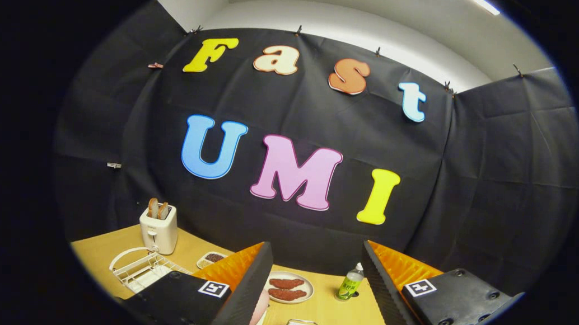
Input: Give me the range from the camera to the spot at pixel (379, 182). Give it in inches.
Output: about 30.1 in
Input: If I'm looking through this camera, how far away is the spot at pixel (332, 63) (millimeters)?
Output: about 812 mm
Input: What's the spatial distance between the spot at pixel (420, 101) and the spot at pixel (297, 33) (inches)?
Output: about 33.6 in
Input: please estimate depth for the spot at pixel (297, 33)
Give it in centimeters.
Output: about 82.0 cm
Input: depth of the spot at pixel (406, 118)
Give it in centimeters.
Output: about 77.9 cm
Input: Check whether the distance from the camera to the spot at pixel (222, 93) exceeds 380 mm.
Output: yes
